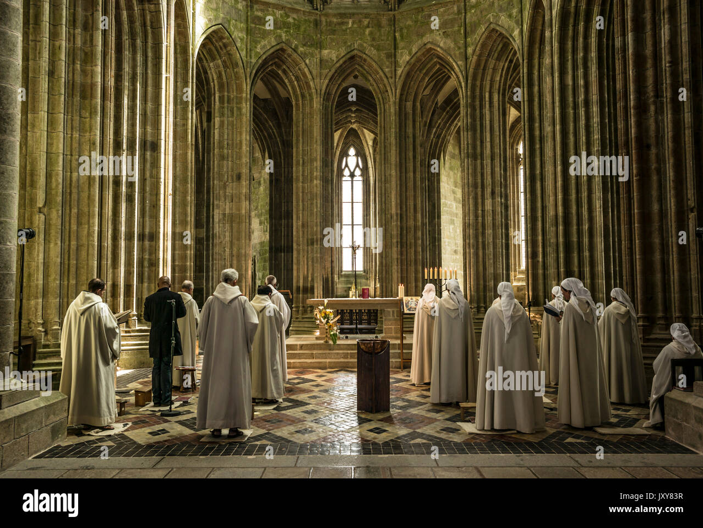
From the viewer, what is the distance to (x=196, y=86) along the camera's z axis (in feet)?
61.9

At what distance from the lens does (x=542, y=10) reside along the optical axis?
13.8 metres

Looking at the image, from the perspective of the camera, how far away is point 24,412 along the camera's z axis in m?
4.77

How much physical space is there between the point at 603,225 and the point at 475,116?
6891mm

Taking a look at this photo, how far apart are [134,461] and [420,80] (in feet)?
51.8

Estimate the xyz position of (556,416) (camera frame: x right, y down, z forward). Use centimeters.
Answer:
(256, 190, 647)

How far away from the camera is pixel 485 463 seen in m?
4.47

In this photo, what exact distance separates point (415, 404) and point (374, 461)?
2.79 meters

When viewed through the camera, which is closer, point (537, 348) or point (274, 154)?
point (537, 348)

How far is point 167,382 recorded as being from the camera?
7.07 m

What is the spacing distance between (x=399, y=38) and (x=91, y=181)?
11.9 metres

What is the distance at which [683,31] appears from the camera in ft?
24.1

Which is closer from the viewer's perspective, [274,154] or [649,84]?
[649,84]

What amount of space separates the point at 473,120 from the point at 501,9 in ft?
10.7

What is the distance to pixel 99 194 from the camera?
973 centimetres

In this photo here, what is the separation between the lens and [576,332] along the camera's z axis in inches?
228

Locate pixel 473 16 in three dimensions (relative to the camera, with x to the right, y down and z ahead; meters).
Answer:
(3.82, -7.72, 16.21)

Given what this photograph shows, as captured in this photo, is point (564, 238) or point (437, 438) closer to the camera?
point (437, 438)

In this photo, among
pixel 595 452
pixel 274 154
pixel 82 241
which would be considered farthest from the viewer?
pixel 274 154

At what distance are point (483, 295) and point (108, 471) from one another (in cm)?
1360

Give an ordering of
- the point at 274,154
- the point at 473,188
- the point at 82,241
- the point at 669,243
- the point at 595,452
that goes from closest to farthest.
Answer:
the point at 595,452 → the point at 669,243 → the point at 82,241 → the point at 473,188 → the point at 274,154

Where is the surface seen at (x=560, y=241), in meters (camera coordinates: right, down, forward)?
(4.79, -0.51, 11.89)

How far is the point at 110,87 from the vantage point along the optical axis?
394 inches
